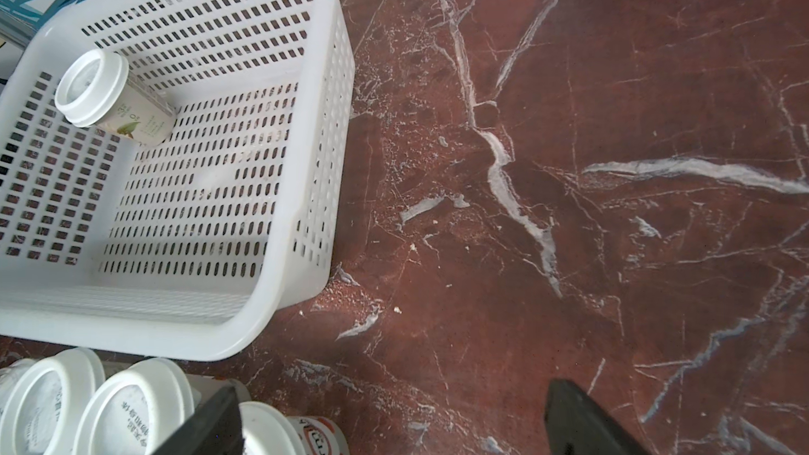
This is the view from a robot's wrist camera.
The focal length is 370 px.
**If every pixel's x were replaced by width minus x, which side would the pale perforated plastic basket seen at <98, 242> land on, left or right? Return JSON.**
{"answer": "right"}

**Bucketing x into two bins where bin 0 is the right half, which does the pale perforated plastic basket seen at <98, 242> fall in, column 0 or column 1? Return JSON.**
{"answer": "column 1"}

